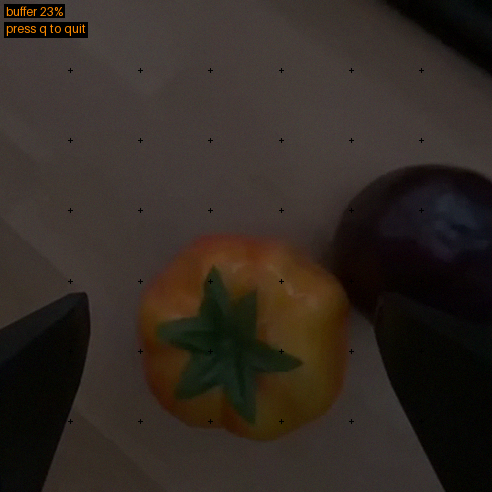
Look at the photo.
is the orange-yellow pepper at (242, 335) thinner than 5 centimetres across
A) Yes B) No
B
